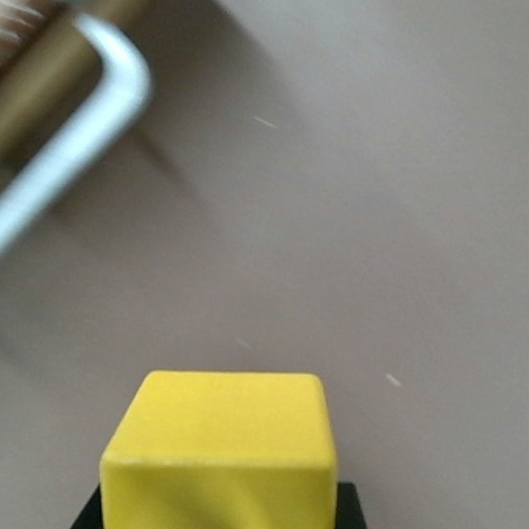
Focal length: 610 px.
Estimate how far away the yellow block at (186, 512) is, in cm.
13.6
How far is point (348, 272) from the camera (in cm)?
39.5
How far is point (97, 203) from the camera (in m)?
0.395
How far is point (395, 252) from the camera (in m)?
0.391
